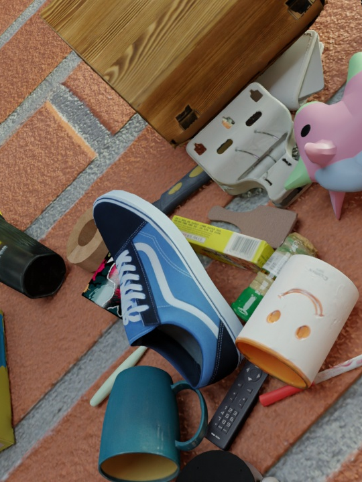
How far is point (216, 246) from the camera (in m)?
0.717
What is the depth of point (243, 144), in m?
0.710
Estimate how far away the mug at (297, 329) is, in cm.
60.0
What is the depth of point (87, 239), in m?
0.832
